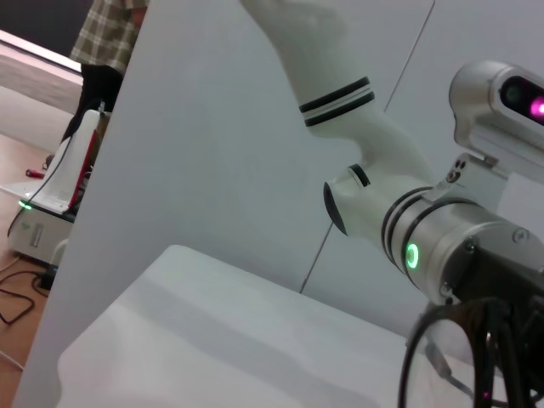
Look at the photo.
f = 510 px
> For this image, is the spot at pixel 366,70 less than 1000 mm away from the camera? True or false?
true
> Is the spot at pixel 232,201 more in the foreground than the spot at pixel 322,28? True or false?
false
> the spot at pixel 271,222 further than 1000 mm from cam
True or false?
false
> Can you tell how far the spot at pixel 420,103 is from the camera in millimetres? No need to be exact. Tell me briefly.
Roughly 752 mm from the viewpoint.
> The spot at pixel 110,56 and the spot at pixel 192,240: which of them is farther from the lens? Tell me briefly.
I think the spot at pixel 110,56.
